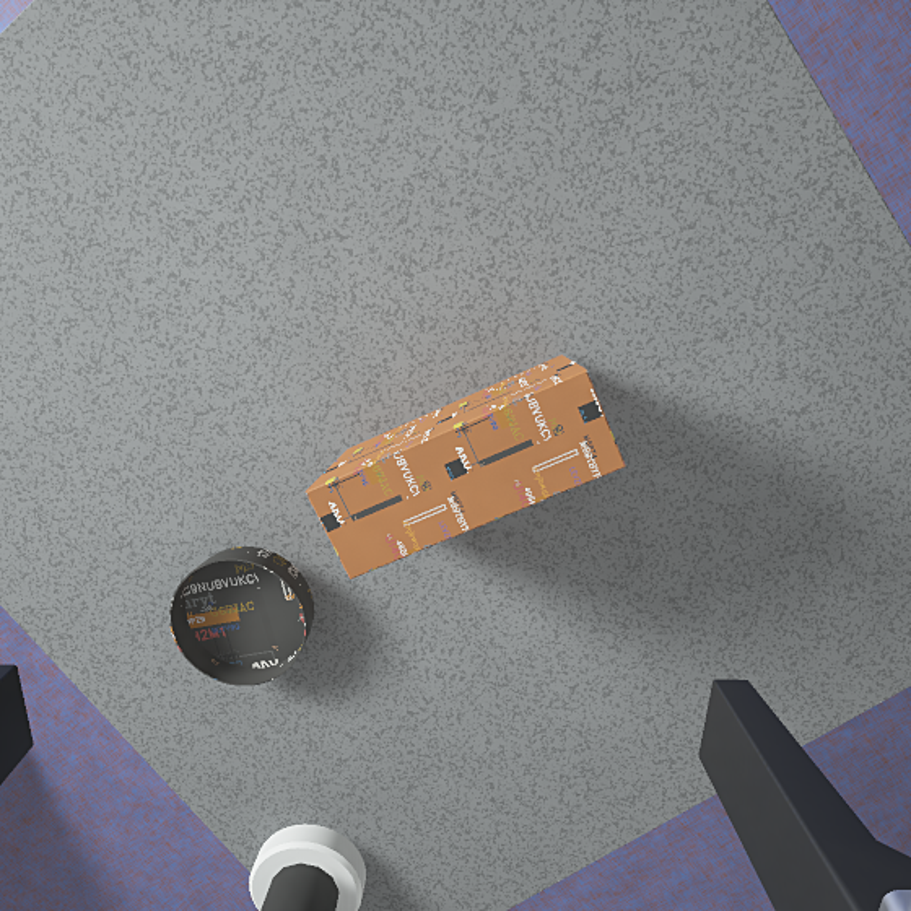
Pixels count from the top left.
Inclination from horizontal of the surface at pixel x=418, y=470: 0°
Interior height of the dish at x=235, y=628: 0.020 meters
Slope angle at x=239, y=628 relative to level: 0°
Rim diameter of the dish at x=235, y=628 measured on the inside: 0.094 meters
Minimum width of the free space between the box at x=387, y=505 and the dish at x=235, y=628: 0.073 meters
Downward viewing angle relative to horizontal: 77°
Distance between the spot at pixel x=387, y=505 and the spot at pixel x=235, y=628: 0.209 meters
